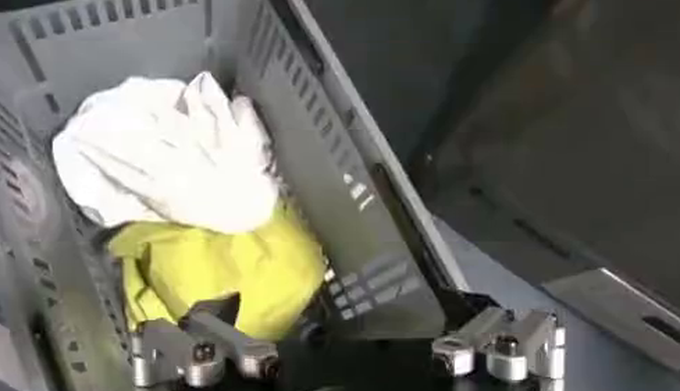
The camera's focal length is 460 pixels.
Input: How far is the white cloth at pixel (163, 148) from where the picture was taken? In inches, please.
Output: 19.4 inches
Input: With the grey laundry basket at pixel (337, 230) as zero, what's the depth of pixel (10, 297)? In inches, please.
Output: -8.9 inches
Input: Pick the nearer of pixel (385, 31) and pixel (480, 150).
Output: pixel (480, 150)
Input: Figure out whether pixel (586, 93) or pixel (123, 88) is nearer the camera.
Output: pixel (586, 93)
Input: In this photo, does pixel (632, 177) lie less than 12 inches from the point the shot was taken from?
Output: no
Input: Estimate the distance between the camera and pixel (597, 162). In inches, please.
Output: 17.7 inches
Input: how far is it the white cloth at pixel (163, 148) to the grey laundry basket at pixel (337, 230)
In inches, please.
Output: 8.3 inches
